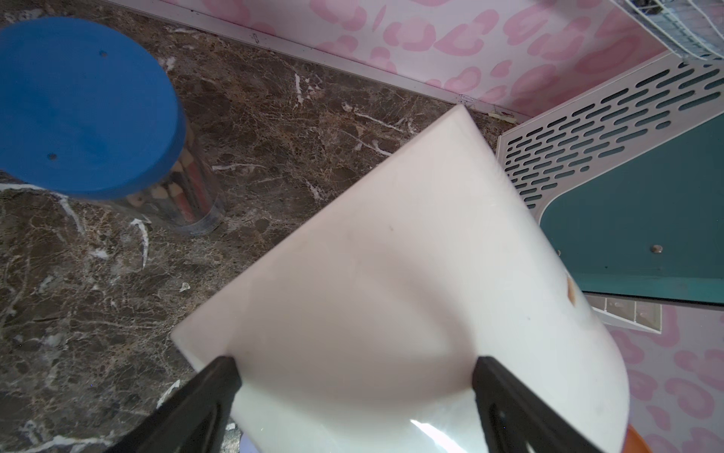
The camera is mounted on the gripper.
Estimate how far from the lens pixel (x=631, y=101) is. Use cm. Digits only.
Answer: 30
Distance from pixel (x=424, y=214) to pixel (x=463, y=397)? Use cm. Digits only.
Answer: 7
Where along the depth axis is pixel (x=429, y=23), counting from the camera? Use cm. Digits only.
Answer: 32
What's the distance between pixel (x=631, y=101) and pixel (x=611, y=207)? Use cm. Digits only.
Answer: 12
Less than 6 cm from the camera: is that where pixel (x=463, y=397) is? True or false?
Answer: False.
